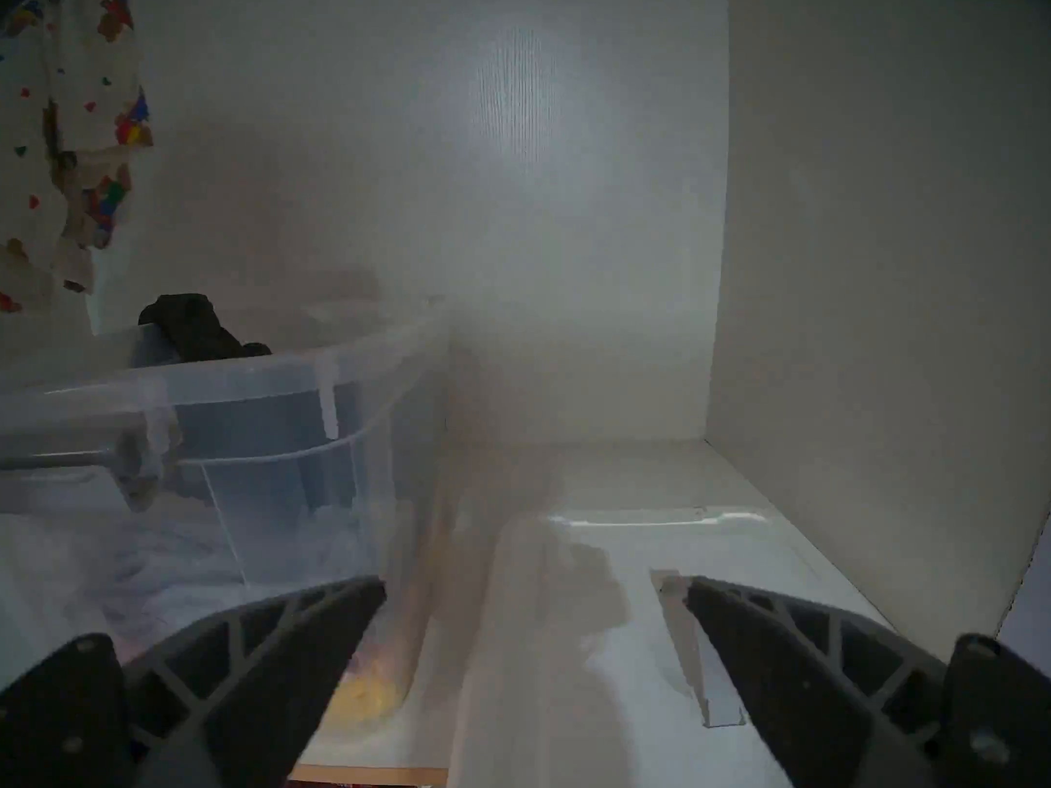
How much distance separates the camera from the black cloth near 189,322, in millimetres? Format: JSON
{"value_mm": 391}
